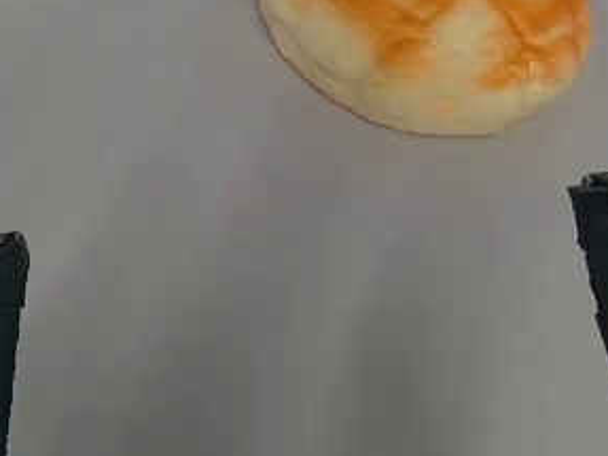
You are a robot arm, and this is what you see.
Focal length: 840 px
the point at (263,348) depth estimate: 178 millimetres
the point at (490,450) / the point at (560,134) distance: 84 millimetres
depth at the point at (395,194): 207 millimetres
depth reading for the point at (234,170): 203 millimetres
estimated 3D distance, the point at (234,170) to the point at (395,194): 40 millimetres
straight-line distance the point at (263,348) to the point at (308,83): 77 millimetres
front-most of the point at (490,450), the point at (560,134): the point at (490,450)
